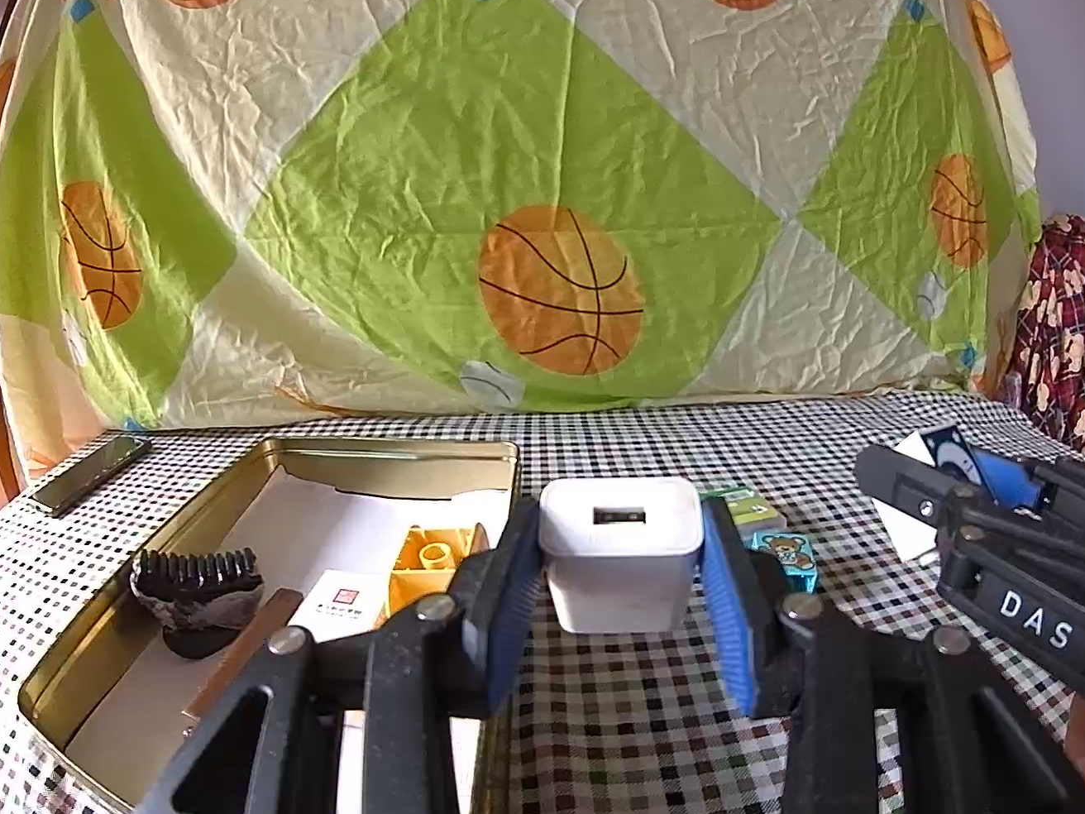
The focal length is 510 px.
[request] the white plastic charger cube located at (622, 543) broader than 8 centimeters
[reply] No.
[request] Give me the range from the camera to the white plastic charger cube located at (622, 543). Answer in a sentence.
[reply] I'd estimate 10.7 centimeters.
